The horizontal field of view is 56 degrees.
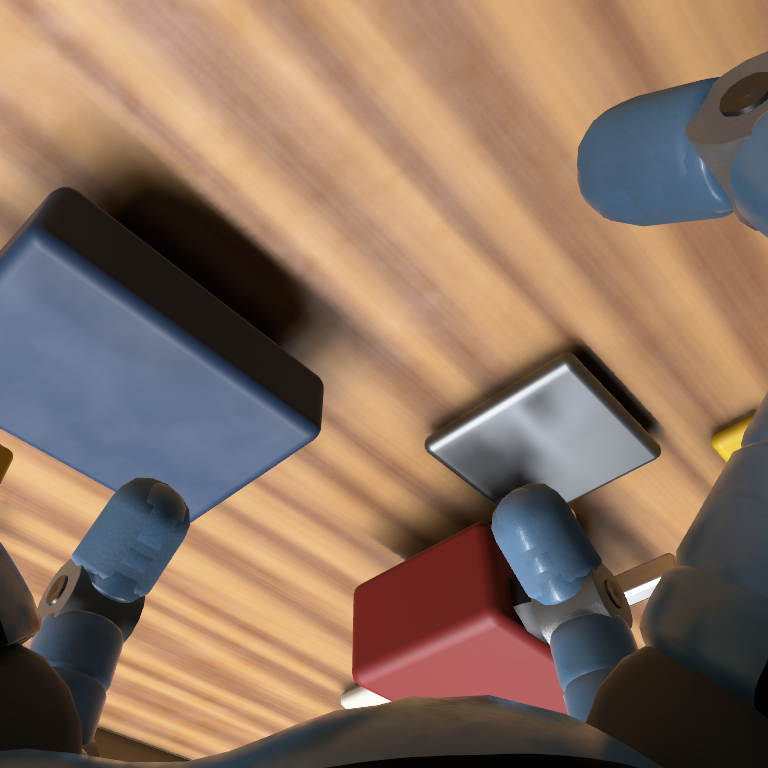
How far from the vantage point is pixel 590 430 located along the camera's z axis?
479 millimetres

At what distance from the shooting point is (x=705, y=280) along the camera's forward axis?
427mm

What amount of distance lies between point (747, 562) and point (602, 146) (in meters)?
0.058

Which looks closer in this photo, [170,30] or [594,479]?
[170,30]

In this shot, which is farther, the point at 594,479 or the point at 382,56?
the point at 594,479

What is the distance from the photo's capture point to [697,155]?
7.9cm

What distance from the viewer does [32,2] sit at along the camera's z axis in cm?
32.3

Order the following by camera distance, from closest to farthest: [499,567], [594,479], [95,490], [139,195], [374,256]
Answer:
[139,195], [374,256], [499,567], [594,479], [95,490]

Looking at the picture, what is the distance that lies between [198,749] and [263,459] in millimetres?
611

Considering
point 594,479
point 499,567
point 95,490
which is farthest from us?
point 95,490

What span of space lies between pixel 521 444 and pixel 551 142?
0.660 feet

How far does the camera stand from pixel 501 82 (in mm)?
349

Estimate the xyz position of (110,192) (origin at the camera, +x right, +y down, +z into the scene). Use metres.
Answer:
(-0.144, -0.101, 0.384)

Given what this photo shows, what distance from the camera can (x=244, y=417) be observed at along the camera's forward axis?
0.392 meters

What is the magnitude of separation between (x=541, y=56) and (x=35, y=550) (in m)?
0.525

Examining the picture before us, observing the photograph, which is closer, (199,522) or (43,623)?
(43,623)

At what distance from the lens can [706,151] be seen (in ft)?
0.248

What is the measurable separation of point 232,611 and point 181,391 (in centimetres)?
34.8

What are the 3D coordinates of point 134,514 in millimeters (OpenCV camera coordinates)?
(-45, 23, 131)

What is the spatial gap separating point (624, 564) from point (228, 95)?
1.590 ft

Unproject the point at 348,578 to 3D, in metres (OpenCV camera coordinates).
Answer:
(-0.031, 0.167, 0.627)

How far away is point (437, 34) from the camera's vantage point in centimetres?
33.4

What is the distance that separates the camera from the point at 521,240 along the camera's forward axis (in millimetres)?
407
